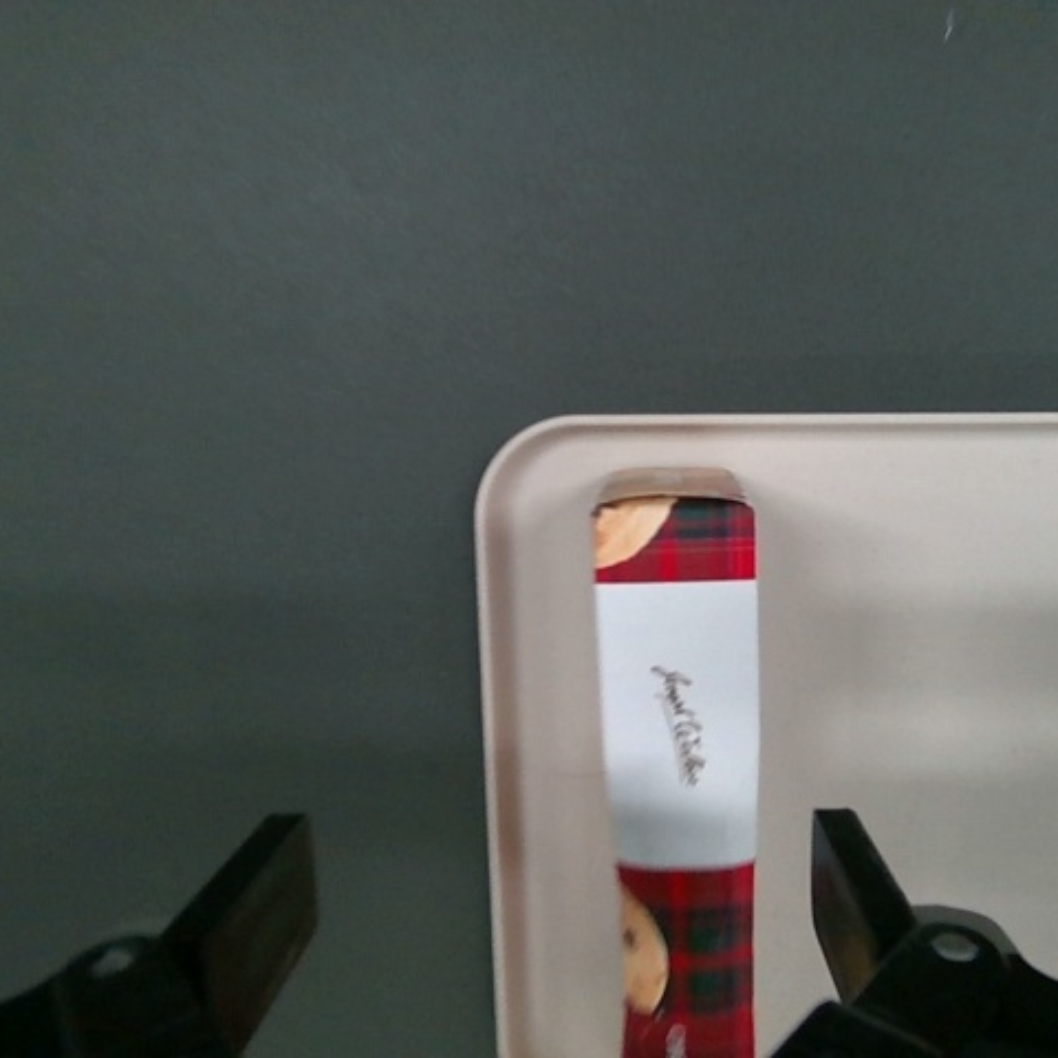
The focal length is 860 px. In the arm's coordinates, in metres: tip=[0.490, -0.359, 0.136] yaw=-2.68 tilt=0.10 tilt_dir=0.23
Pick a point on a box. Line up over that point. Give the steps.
Box: at (675, 748)
Spot straight below the gripper: (618, 641)
Gap right in the picture ≈ 0.022 m
Gap up in the picture ≈ -0.003 m
Picture right, in the arm's axes = (cos(yaw), sin(yaw)) = (cos(-2.68), sin(-2.68)) = (-0.895, -0.445)
Picture up, in the arm's axes = (-sin(yaw), cos(yaw)) = (0.445, -0.895)
Move = gap right * picture right + gap up * picture up = 0.022 * (-0.895, -0.445) + (-0.003) * (0.445, -0.895) = (-0.021, -0.007) m
Goal = tip + move = (0.490, -0.359) + (-0.021, -0.007) = (0.469, -0.366) m
Distance to move = sqrt((-0.021)^2 + (-0.007)^2) = 0.022 m
Lined up before the move (within 0.02 m)? 0.022 >= 0.02, so no
